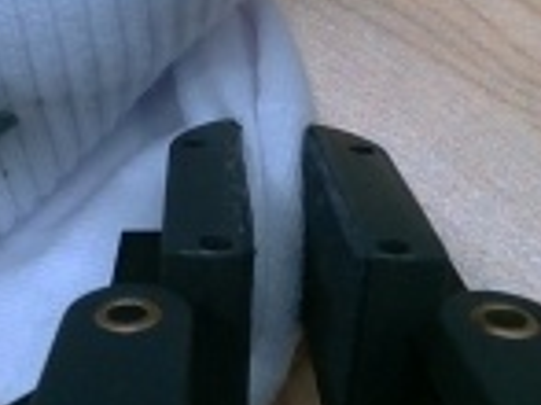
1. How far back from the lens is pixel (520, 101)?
Somewhere near 5.0 in.
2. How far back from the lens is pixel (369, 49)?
Somewhere near 5.2 in.
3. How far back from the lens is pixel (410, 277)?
Somewhere near 2.9 in.
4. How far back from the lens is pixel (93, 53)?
Somewhere near 3.6 in.
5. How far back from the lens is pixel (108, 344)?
Somewhere near 2.6 in.
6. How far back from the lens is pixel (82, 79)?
Somewhere near 3.7 in.
